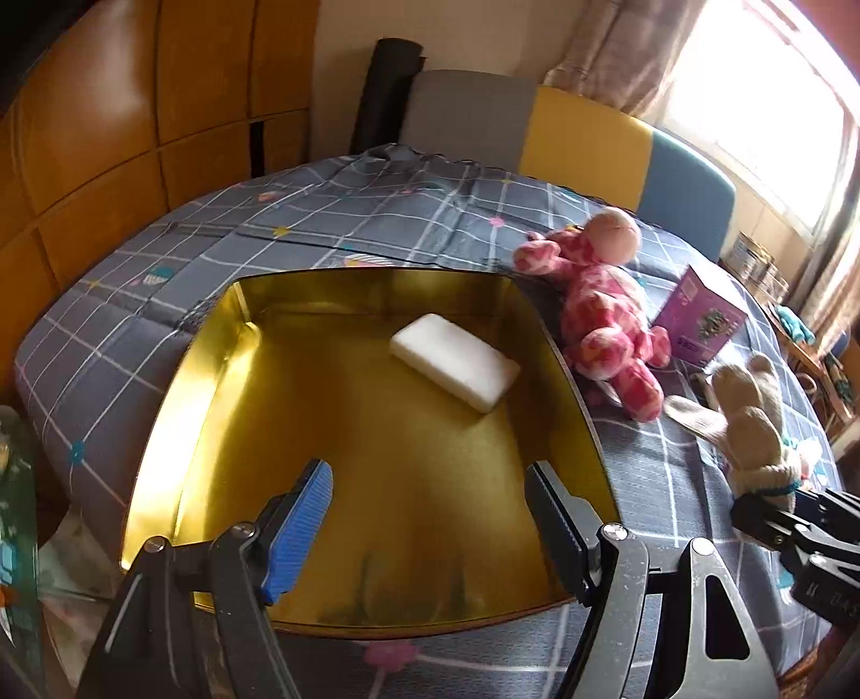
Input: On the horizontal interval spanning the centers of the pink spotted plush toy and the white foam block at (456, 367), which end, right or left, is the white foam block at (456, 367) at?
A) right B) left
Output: B)
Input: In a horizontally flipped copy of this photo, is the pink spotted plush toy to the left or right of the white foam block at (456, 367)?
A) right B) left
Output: B)
